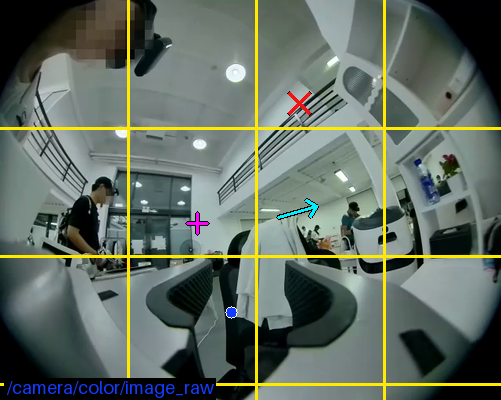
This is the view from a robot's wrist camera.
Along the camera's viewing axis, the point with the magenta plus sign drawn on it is 4.57 m out.
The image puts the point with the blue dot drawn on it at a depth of 0.42 m.
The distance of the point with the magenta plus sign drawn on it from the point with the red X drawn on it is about 5.23 m.
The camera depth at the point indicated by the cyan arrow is 5.56 m.
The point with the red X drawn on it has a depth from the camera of 2.33 m.
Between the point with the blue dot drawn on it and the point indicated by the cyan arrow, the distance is 6.28 m.
